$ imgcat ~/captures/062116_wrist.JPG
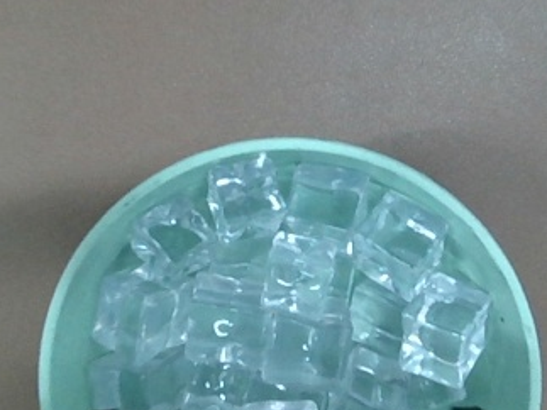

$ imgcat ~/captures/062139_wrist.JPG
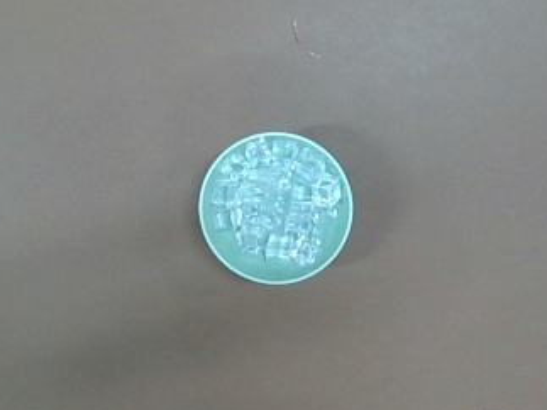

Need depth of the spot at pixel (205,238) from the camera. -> Measured from the camera, the spot at pixel (205,238) is 58.3 cm away.
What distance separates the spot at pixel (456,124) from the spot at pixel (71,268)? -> The actual distance between the spot at pixel (456,124) and the spot at pixel (71,268) is close to 39.2 cm.
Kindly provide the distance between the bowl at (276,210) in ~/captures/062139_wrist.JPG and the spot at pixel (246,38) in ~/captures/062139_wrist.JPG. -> As the crow flies, the bowl at (276,210) in ~/captures/062139_wrist.JPG to the spot at pixel (246,38) in ~/captures/062139_wrist.JPG is 16.2 cm.
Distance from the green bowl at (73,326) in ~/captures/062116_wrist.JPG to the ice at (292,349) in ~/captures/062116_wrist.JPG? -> The vector from the ice at (292,349) in ~/captures/062116_wrist.JPG to the green bowl at (73,326) in ~/captures/062116_wrist.JPG has a length of 6.1 cm.
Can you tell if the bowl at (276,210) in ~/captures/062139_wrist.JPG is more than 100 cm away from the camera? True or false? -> false
